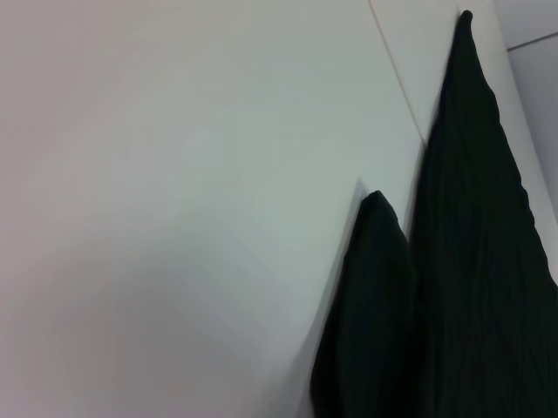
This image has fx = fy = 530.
Operator: How much distance separates the camera from point [343, 27]?
Robot: About 11.7 in
Operator: In the actual world, point [343, 27] is how far from point [168, 273]?
Robot: About 8.1 in
Operator: Checking: how far is point [490, 249] from my camera right now?
Robot: About 18.3 in
Operator: Guess how far point [547, 45] is from the lens.
Robot: About 32.7 in
Operator: How far away from the viewer does point [168, 273] sit?
Robot: About 5.7 in
Operator: how far behind point [21, 131], depth-wise, is point [139, 35]?
Robot: About 1.5 in
Operator: How far from point [132, 61] is point [547, 45]?
Robot: About 33.5 in
Operator: Less than 3 in between the lens and point [132, 61]? (Y/N)
Robot: N
